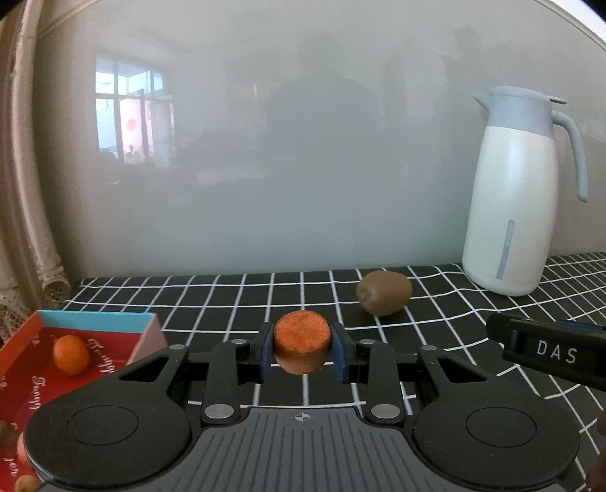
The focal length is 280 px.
Prompt: Measure how far the small round orange fruit at x=71, y=355 and the white grid at x=211, y=298 are from each other.
(A) 19 centimeters
(B) 39 centimeters
(C) 9 centimeters
Response: A

Prompt: How far is the white grid at x=211, y=298 from where the picture was taken?
(A) 34 centimeters
(B) 62 centimeters
Response: A

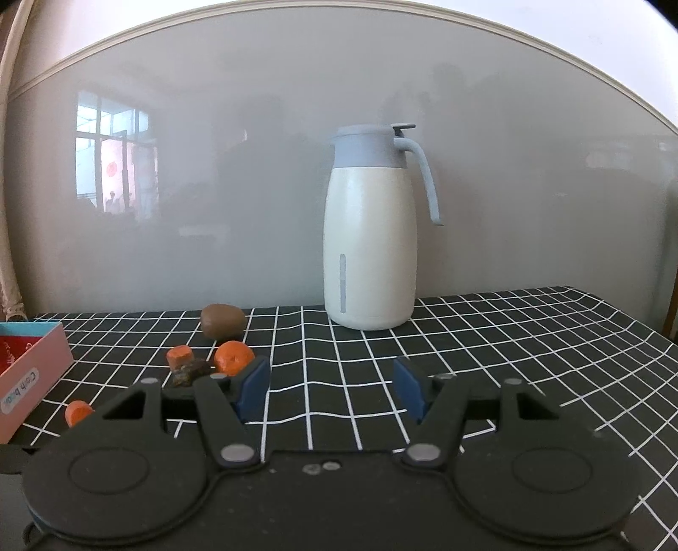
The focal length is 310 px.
Prompt: Measure how far the spot at x=154, y=394 and the cream jug at x=369, y=250 are from each other.
(A) 16 centimeters
(B) 33 centimeters
Response: B

Prompt: How far is the cream jug at x=369, y=250 from where the picture was taken?
(A) 62 centimeters
(B) 38 centimeters
(C) 101 centimeters
Response: B

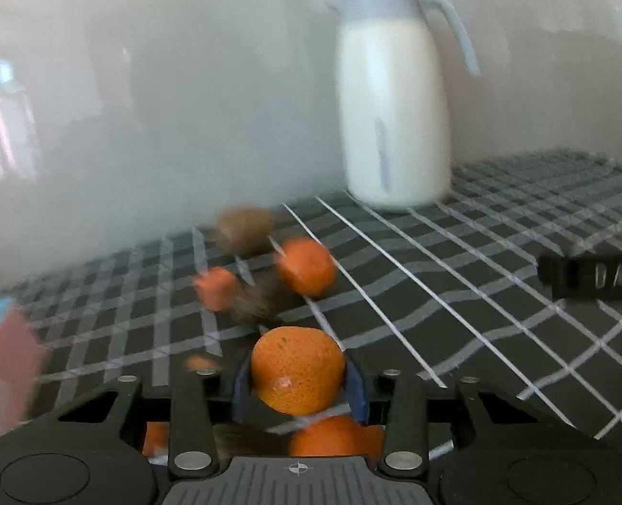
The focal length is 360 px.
Prompt: Measure how far the kiwi at x=244, y=229 and the dark brown fruit at x=258, y=302 are from each other.
(A) 8 centimeters
(B) 11 centimeters
Response: B

Prompt: How far is the dark brown fruit at x=258, y=302 from where the picture was taken?
(A) 50 centimeters
(B) 23 centimeters
Response: B

